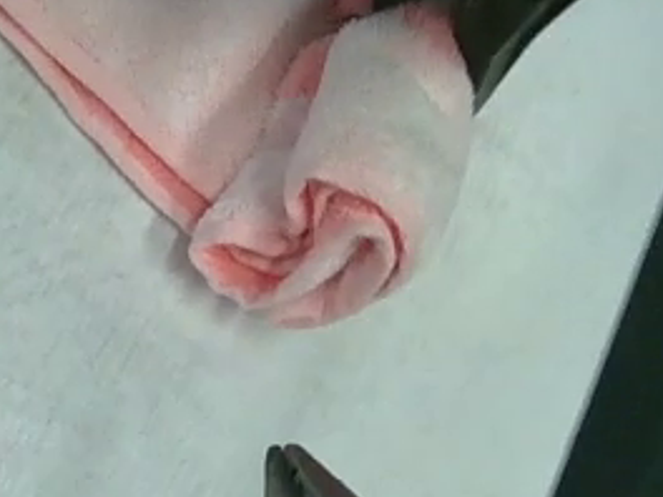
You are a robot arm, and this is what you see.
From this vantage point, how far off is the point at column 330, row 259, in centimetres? The depth is 24.9 cm.
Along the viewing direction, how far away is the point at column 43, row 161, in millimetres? About 251 mm.
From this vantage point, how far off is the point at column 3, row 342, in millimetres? Depth: 237 mm.
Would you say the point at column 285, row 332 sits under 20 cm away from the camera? no
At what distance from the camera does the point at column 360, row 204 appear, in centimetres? The point at column 360, row 204 sits about 24.2 cm away.
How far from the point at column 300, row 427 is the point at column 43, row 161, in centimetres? Looks like 10.6 cm.
